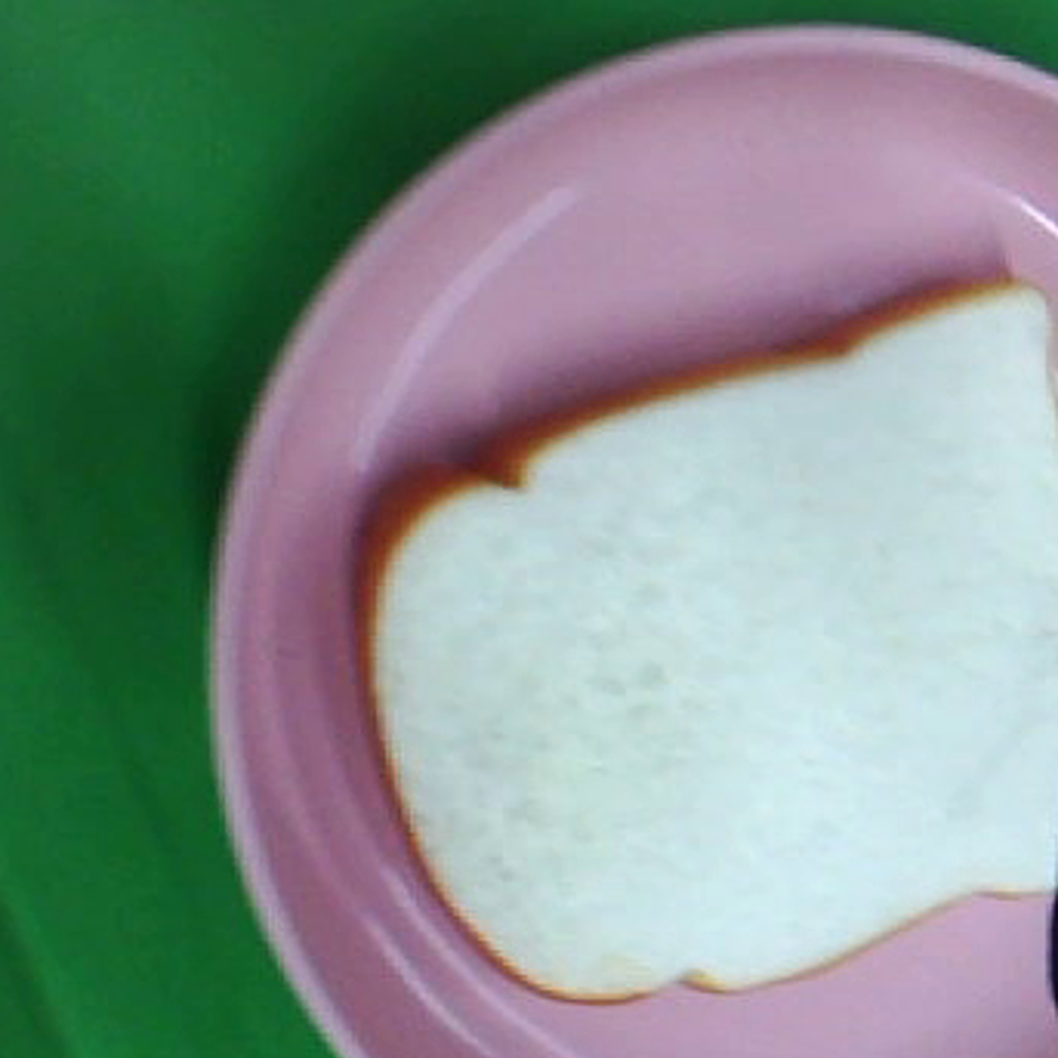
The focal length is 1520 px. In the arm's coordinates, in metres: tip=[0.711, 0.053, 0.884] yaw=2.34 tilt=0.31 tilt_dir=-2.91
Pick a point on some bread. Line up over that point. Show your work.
Bread: at (741, 658)
Where the gripper would land: (324, 575)
Error right in the picture ≈ 0.069 m
Error up in the picture ≈ -0.012 m
Picture right, in the arm's axes = (cos(yaw), sin(yaw)) = (cos(2.34), sin(2.34)) = (-0.696, 0.718)
Picture up, in the arm's axes = (-sin(yaw), cos(yaw)) = (-0.718, -0.696)
Move = error right × picture right + error up × picture up = 0.069 × (-0.696, 0.718) + (-0.012) × (-0.718, -0.696) = (-0.039, 0.058) m
New position = tip + move = (0.711, 0.053) + (-0.039, 0.058) = (0.672, 0.111) m
Distance to move = √((-0.039)² + 0.058²) = 0.070 m
Already lined up (within 0.02 m)? 0.070 ≥ 0.02, so no
